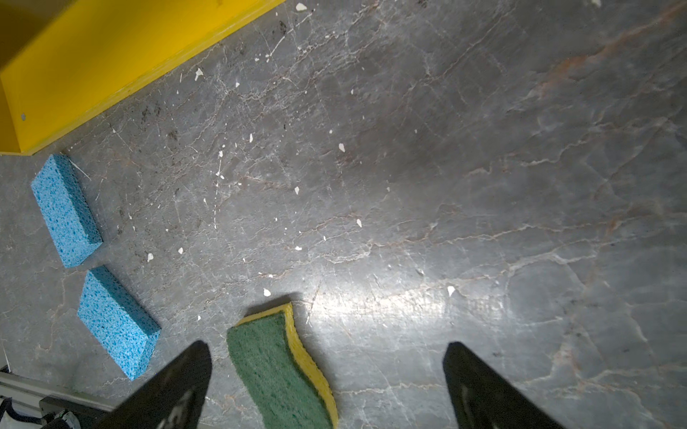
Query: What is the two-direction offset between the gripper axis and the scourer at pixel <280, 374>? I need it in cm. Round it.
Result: left by 4 cm, down by 12 cm
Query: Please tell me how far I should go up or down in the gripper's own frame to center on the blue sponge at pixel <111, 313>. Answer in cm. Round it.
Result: down by 15 cm
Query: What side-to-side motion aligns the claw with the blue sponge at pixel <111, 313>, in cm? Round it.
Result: left by 26 cm
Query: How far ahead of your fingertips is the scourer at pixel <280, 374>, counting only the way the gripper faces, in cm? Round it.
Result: 6 cm
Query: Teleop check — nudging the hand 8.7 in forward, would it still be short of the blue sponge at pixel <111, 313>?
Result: no
